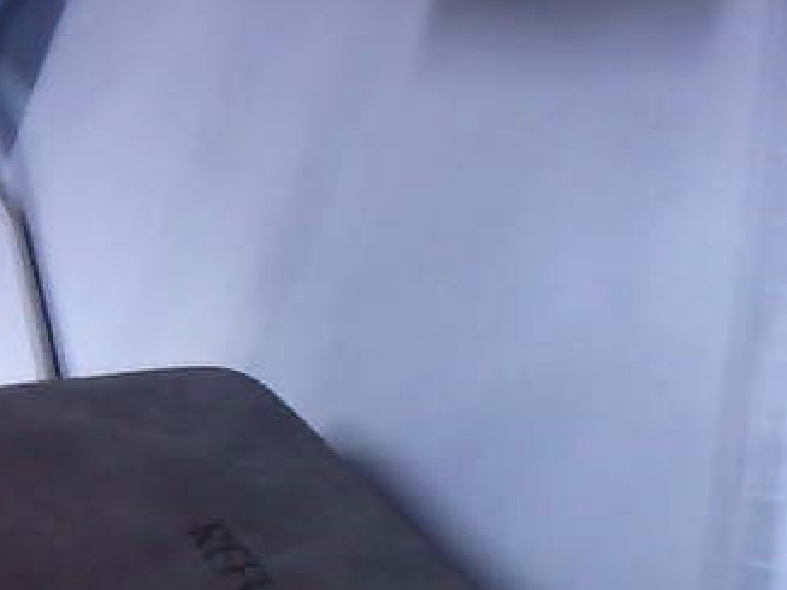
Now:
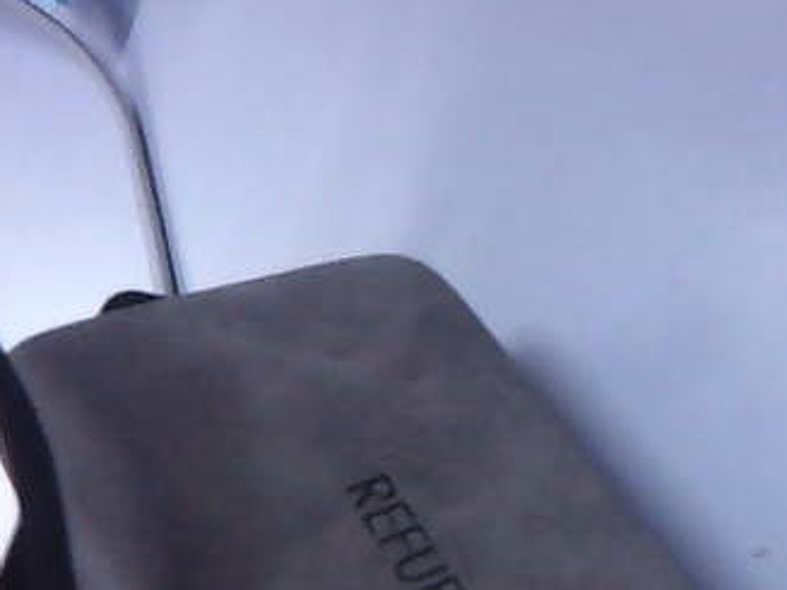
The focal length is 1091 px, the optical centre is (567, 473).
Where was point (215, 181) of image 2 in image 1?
[98, 280]
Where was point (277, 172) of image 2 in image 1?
[157, 271]
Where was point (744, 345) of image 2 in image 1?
[586, 438]
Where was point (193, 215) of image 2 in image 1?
[77, 312]
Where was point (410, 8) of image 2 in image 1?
[279, 120]
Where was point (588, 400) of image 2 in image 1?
[448, 490]
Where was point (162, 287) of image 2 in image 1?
[47, 381]
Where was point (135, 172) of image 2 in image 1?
[21, 269]
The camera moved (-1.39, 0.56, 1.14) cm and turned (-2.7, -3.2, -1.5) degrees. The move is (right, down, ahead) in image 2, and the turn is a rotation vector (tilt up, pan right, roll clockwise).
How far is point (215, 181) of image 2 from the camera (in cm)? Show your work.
Same point in image 1: (98, 280)
Lens distortion: small
Corrected for the turn = (98, 280) rotated by (2.7, 3.2, 1.5) degrees = (170, 220)
Shift in x = 170 - 215 = -45 px
Pixels from centre = 170 - 567 = -397 px
Depth = (focal length · move right - pixels from centre · move ahead) / shift = (1091 · (-1.39) - (-397) · 1.14) / (-45) = (-1516.49 - (-452.58)) / (-45) = -1063.91 / (-45) = 23.6 cm
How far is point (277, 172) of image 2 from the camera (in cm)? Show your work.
Same point in image 1: (157, 271)
Lens distortion: small
Corrected for the turn = (157, 271) rotated by (2.7, 3.2, 1.5) degrees = (227, 212)
Shift in x = 227 - 277 = -50 px
Pixels from centre = 227 - 567 = -340 px
Depth = (focal length · move right - pixels from centre · move ahead) / shift = (1091 · (-1.39) - (-340) · 1.14) / (-50) = (-1516.49 - (-387.6)) / (-50) = -1128.89 / (-50) = 22.6 cm
